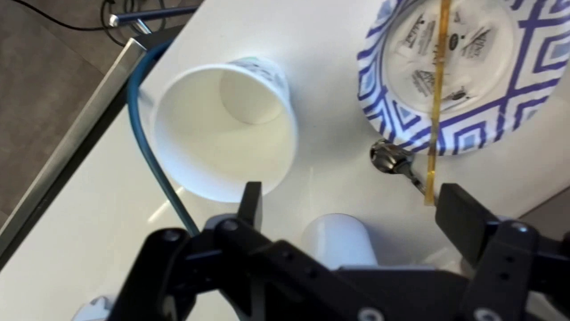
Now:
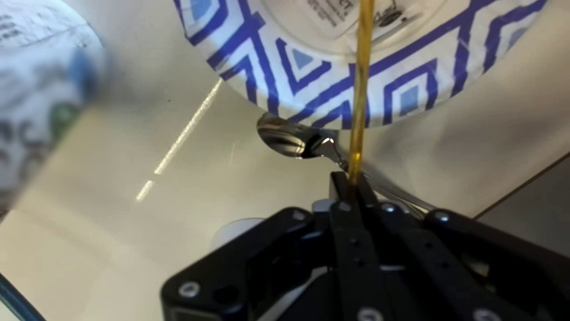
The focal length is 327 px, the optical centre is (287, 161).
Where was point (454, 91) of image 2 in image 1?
[495, 139]
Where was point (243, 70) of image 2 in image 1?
[380, 116]
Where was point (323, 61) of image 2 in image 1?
[416, 115]
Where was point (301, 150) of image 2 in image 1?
[391, 167]
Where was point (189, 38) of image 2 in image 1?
[359, 97]
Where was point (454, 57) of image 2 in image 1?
[496, 121]
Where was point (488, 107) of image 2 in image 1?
[512, 154]
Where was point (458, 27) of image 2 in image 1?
[498, 105]
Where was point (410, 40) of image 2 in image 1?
[469, 109]
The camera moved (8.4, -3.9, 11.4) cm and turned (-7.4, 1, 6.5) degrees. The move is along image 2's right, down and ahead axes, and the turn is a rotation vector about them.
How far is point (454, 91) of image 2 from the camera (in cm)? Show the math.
In image 1: (495, 139)
Lens distortion: small
Corrected for the turn = (495, 139) rotated by (7.4, -1, -6.5) degrees = (485, 73)
Disparity in x = 485 - 454 = 31 px
Pixels from centre = 485 - 287 = 198 px
Depth = (focal length * move right - pixels from centre * move ahead) / disparity = (327 * 8.4 - 198 * 11.4) / 31 = (2746.8 - 2257.2) / 31 = 489.6 / 31 = 15.8 cm
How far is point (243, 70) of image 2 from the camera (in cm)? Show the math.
In image 1: (380, 116)
Lens distortion: small
Corrected for the turn = (380, 116) rotated by (7.4, -1, -6.5) degrees = (368, 62)
Disparity in x = 368 - 243 = 125 px
Pixels from centre = 368 - 287 = 81 px
Depth = (focal length * move right - pixels from centre * move ahead) / disparity = (327 * 8.4 - 81 * 11.4) / 125 = (2746.8 - 923.4) / 125 = 1823.4 / 125 = 14.6 cm
